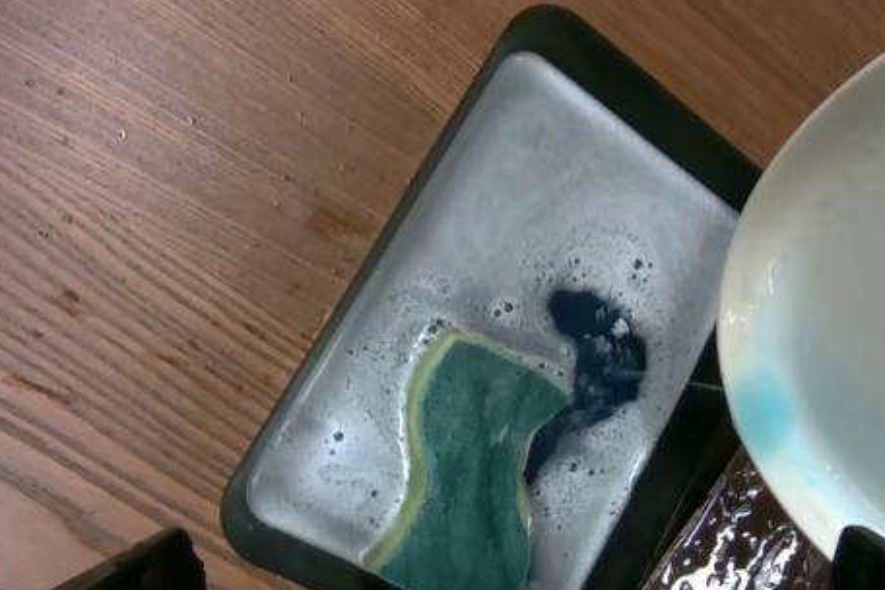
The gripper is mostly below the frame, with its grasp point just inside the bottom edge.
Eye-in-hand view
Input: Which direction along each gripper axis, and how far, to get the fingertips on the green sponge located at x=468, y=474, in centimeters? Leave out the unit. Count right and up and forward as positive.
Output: -2.2, -11.2, 16.3
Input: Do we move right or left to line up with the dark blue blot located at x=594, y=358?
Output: right
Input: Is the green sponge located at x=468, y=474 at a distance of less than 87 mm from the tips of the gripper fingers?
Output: No.
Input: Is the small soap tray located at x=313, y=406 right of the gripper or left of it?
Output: left
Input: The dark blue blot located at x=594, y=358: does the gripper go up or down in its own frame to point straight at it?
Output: down
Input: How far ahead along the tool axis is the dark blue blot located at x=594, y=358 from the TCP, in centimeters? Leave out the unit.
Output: 22.0
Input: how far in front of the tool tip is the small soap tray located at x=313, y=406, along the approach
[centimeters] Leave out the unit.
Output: 17.1
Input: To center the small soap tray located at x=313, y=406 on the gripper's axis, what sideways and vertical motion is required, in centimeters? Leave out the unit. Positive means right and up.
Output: -9.2, -8.1
